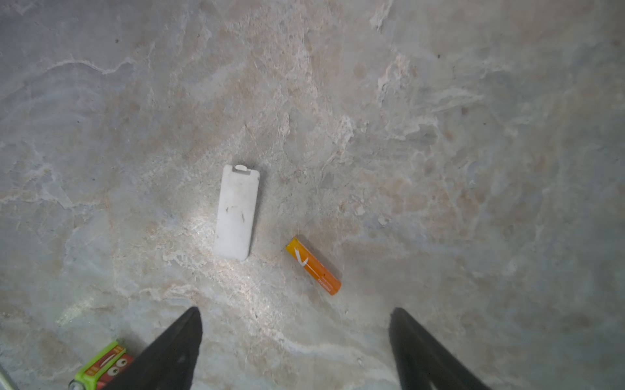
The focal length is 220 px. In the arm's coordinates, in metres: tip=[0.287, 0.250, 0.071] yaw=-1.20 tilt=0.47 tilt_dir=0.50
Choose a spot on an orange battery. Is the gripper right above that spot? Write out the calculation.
Orange battery: at (298, 251)
Spot straight below the gripper: (299, 272)
Offset right in the image ≈ 0.000 m
Offset up in the image ≈ 0.016 m
Image right, in the arm's axes = (cos(yaw), sin(yaw)) = (cos(-1.20), sin(-1.20)) = (0.362, -0.932)
Image up, in the arm's axes = (-sin(yaw), cos(yaw)) = (0.932, 0.362)
Move = offset right × image right + offset up × image up = 0.000 × (0.362, -0.932) + 0.016 × (0.932, 0.362) = (0.015, 0.006) m
Goal = tip + move = (0.287, 0.250) + (0.015, 0.006) = (0.302, 0.256) m
Distance to move = √(0.015² + 0.006²) = 0.016 m
Lined up (within 0.02 m)? 0.016 < 0.02, so yes
